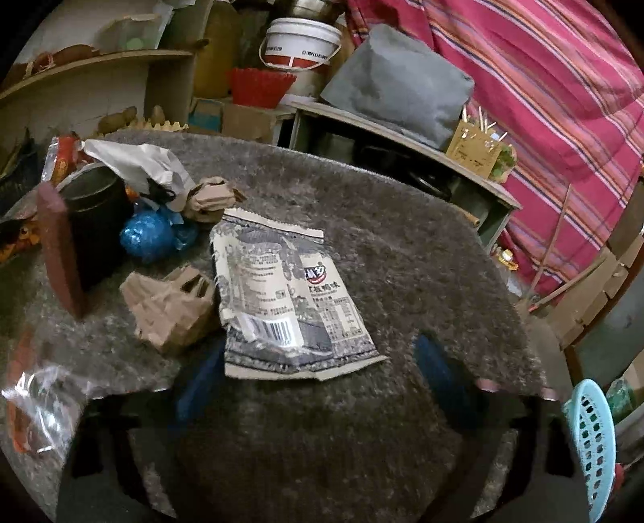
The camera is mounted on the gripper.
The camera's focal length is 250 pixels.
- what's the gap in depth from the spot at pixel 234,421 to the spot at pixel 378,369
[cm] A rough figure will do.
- 4 cm.
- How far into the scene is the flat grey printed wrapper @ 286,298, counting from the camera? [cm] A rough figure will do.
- 14 cm.
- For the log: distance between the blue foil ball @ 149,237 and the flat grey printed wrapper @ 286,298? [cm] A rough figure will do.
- 10 cm.
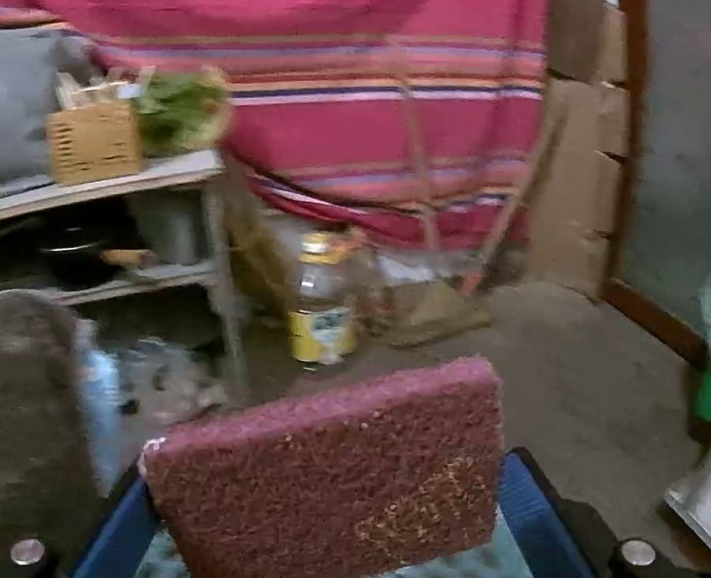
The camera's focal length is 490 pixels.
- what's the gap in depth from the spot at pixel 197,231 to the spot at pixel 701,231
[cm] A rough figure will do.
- 26 cm.
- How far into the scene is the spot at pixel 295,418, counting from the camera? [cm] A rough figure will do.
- 10 cm.
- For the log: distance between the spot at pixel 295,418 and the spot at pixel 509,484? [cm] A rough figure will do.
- 5 cm.
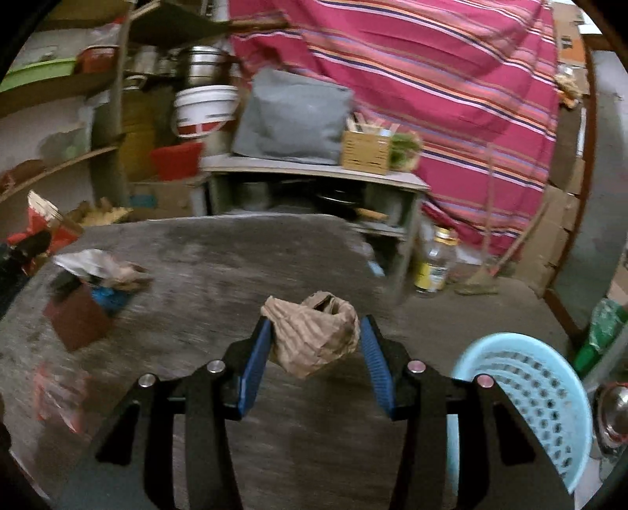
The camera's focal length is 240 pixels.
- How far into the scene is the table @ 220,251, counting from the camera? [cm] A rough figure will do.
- 38 cm.
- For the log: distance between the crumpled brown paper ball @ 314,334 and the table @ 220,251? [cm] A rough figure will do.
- 32 cm.
